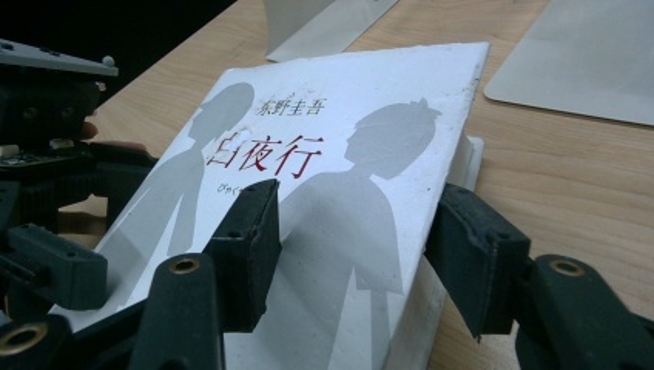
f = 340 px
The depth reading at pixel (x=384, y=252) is 8.1 cm.
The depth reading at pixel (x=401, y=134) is 9.6 cm.
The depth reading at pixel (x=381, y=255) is 8.1 cm.
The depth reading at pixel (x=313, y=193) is 9.9 cm.
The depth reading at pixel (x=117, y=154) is 21.0 cm.
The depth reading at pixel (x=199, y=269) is 6.2 cm.
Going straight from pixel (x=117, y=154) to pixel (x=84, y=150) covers 1.8 cm.
